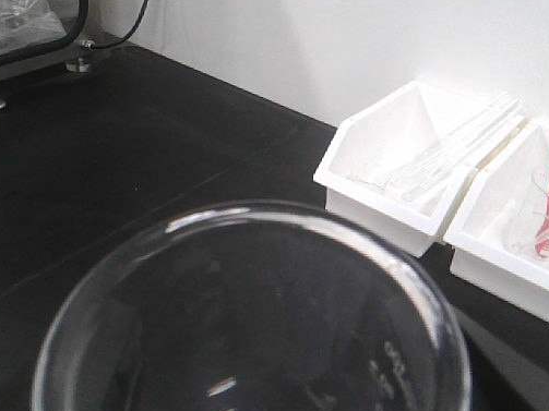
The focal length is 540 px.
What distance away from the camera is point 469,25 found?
2.163 feet

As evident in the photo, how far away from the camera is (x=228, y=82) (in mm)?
951

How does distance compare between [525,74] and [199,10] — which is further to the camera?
[199,10]

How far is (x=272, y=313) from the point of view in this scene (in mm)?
115

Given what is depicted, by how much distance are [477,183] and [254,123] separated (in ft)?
1.30

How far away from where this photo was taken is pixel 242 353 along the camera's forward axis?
0.12 m

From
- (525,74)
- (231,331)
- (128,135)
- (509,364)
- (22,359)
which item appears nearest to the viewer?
(509,364)

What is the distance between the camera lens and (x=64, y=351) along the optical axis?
91mm

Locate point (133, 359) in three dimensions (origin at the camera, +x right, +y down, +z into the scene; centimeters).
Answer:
(-2.7, 3.0, 10.4)

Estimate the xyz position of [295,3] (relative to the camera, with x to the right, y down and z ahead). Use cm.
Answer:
(3.0, -30.0, 79.9)

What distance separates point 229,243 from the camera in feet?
0.36

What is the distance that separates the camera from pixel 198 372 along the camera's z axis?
11.3 cm

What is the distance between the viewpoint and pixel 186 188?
2.275 ft

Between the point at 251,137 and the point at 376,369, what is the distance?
2.374 ft

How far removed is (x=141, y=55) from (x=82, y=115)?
0.27 metres

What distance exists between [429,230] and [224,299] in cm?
46.7

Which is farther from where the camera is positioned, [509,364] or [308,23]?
[308,23]

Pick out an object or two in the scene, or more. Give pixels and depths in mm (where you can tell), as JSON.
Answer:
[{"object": "black table", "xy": [132, 161], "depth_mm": 733}, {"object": "beaker", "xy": [252, 359]}]
